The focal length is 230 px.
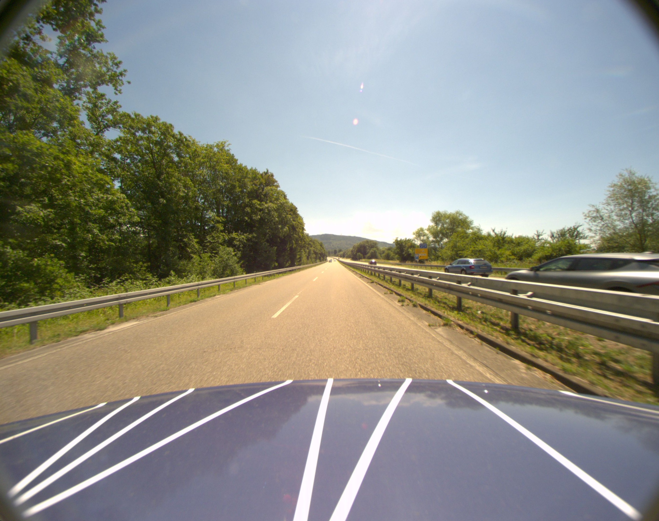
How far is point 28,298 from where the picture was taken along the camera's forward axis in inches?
300

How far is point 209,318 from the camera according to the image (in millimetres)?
7322

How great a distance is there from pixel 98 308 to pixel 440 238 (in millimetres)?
57104

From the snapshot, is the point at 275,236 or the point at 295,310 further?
the point at 275,236

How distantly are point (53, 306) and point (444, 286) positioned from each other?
1321 centimetres

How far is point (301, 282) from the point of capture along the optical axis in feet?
59.4

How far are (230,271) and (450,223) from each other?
42.2m

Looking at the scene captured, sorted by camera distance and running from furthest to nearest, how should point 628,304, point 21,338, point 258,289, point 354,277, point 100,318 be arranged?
point 354,277 > point 258,289 > point 100,318 > point 21,338 > point 628,304

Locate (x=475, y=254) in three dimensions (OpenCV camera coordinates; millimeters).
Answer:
(19953, -1160, 31843)

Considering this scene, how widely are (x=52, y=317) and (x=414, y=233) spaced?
187 ft

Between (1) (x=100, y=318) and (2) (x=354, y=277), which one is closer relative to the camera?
(1) (x=100, y=318)

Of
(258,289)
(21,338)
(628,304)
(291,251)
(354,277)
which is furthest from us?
(291,251)

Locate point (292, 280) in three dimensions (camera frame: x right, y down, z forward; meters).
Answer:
(-3.53, 1.55, 21.10)

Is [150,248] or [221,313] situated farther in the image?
[150,248]

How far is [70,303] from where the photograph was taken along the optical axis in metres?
8.20

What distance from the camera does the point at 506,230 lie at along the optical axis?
2603 centimetres

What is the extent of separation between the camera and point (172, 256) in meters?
21.8

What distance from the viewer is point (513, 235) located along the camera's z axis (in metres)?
26.7

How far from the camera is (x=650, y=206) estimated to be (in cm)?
1433

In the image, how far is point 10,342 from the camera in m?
5.72

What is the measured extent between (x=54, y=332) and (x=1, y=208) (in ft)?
63.3

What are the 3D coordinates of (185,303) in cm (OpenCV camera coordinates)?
(-625, 175, 996)

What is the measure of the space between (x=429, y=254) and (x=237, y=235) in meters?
41.0
